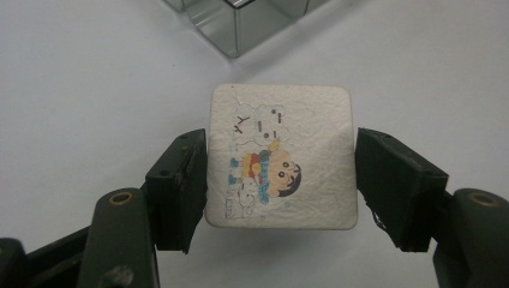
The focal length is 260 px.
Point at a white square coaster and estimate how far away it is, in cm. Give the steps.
Pixel: (281, 171)
Opposite edges: (209, 155), (353, 158)
Span in the image = √((353 - 209)² + (158 - 155)²) = 144 px
Actual span ≈ 5.0 cm
Depth = focal length × actual span / span in the image = 260 × 5.0 / 144 = 9.0 cm
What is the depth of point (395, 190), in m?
0.073
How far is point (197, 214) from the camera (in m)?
0.080
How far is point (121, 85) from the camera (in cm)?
16.6
